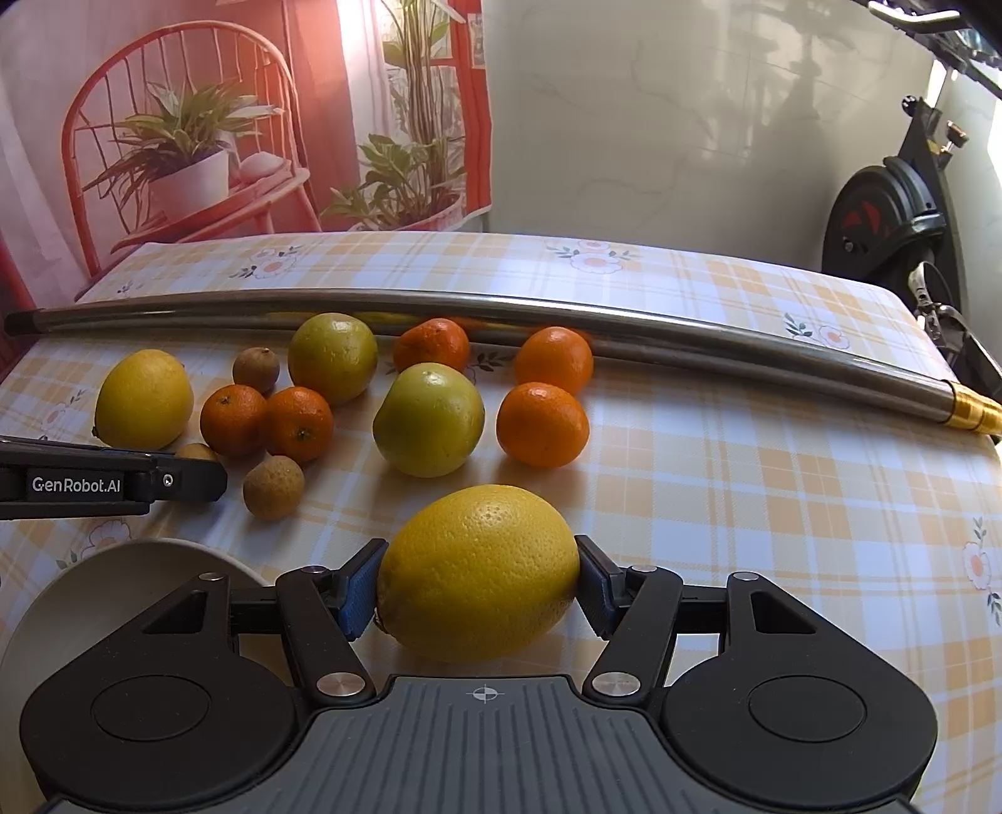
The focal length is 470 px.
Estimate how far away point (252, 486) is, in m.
0.183
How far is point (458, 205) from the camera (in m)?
1.021
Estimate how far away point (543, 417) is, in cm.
18.6
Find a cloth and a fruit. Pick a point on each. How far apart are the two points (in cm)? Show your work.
Cloth: pixel (751, 476), depth: about 19.3 cm
Fruit: pixel (428, 419), depth: about 17.9 cm
Offset in the image plane: about 14.9 cm
Depth offset = 19.3 - 17.9 = 1.4 cm
Straight-line distance = sqrt(offset in the image plane^2 + depth offset^2) = sqrt(14.9^2 + 1.4^2) = 15.0 cm
